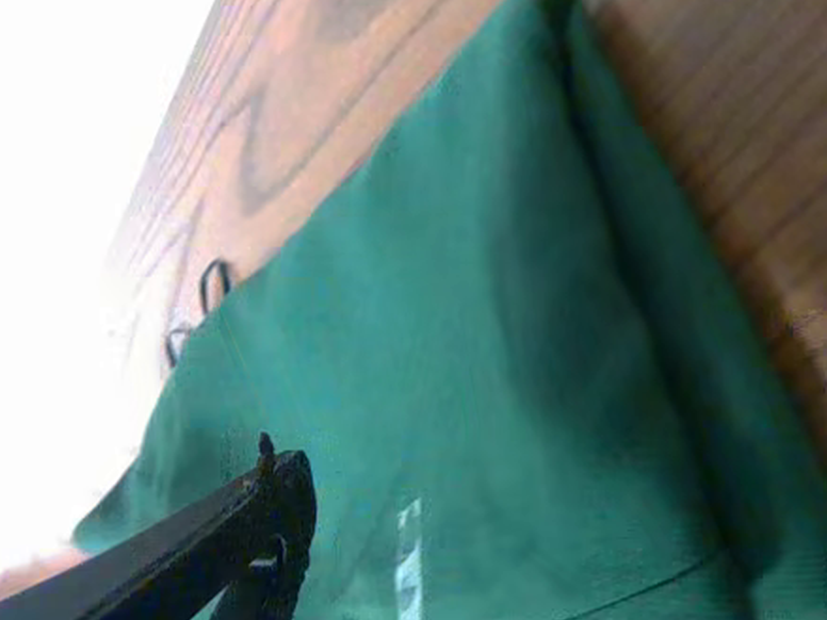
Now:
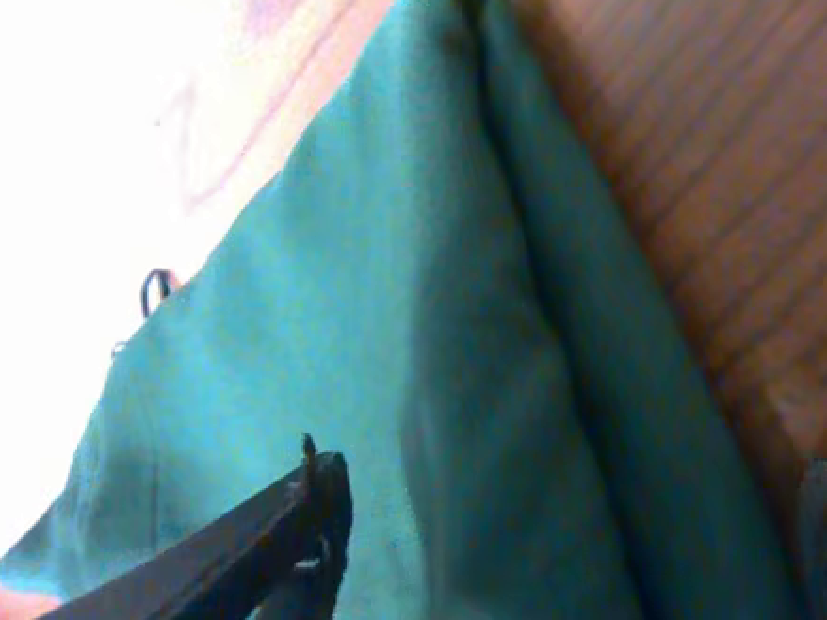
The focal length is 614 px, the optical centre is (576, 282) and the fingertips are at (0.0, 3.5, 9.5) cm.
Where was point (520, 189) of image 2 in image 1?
[600, 184]
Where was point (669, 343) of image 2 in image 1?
[736, 317]
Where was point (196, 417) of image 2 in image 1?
[267, 397]
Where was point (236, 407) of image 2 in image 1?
[309, 386]
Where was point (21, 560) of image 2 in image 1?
[102, 527]
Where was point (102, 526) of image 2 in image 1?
[180, 494]
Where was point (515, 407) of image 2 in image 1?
[606, 368]
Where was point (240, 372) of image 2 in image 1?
[313, 353]
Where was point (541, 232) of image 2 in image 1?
[625, 224]
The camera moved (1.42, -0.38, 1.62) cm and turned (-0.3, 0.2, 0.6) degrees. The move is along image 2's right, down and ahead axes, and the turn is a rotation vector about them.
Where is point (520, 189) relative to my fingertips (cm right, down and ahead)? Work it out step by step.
Same point in image 1: (600, 184)
Lens distortion: small
Without the rotation = (600, 184) rotated by (0.3, -0.2, -0.6) degrees = (597, 180)
Shift in x = 597 − 520 = 77 px
Pixels from centre = 597 − 576 = 21 px
Depth = (focal length × move right − pixels from centre × move ahead) / shift = (614 × 1.42 − 21 × 1.62) / 77 = (871.88 − 34.02) / 77 = 837.86 / 77 = 10.9 cm
Right of the camera = (x − centre x) × depth / focal length = (520 − 576) × 10.9 / 614 = -1.0 cm
Down from the camera = (y − centre y) × depth / focal length = (189 − 282) × 10.9 / 614 = -1.7 cm
From the fingertips = (right, down, depth) − fingertips = (-1.0, -1.7, 10.9) − (0.0, 3.5, 9.5) = (-1.0, -5.2, 1.4) cm
Would closing now pinch that exact spot? no
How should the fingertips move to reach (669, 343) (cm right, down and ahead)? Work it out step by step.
Same point in image 1: (736, 317)
Lens distortion: small
Without the rotation = (736, 317) rotated by (0.3, -0.2, -0.6) degrees = (734, 312)
Shift in x = 734 − 669 = 65 px
Pixels from centre = 734 − 576 = 158 px
Depth = (focal length × move right − pixels from centre × move ahead) / shift = (614 × 1.42 − 158 × 1.62) / 65 = (871.88 − 255.96) / 65 = 615.92 / 65 = 9.5 cm
Right of the camera = (x − centre x) × depth / focal length = (669 − 576) × 9.5 / 614 = 1.4 cm
Down from the camera = (y − centre y) × depth / focal length = (343 − 282) × 9.5 / 614 = 0.9 cm
From the fingertips = (right, down, depth) − fingertips = (1.4, 0.9, 9.5) − (0.0, 3.5, 9.5) = (1.4, -2.6, 0.0) cm
Would closing now pinch that exact spot? no
